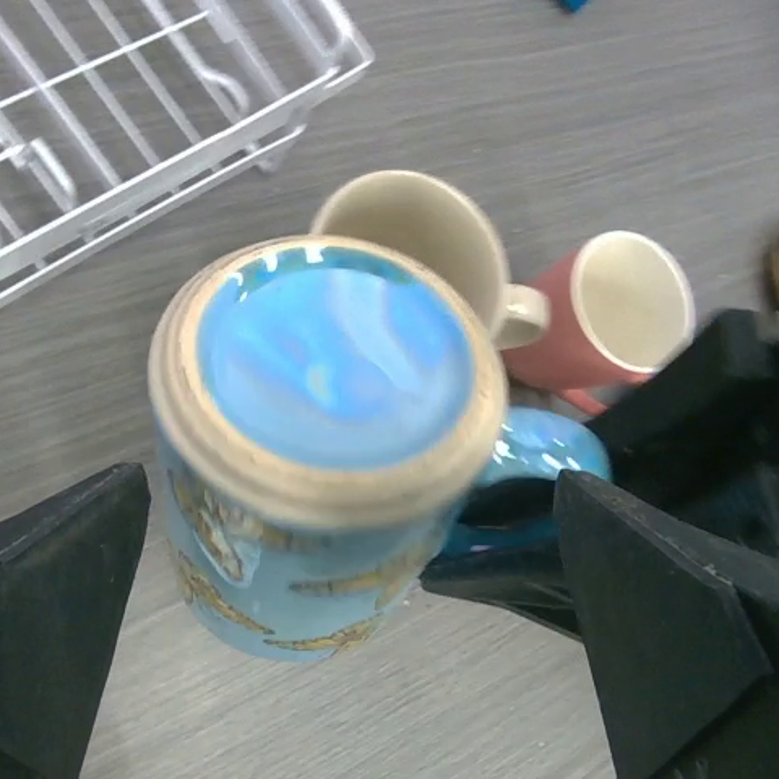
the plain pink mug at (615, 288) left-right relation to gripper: Right.
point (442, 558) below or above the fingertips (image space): Below.
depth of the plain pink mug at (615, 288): 42.8 centimetres.
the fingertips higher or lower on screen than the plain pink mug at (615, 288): Lower.
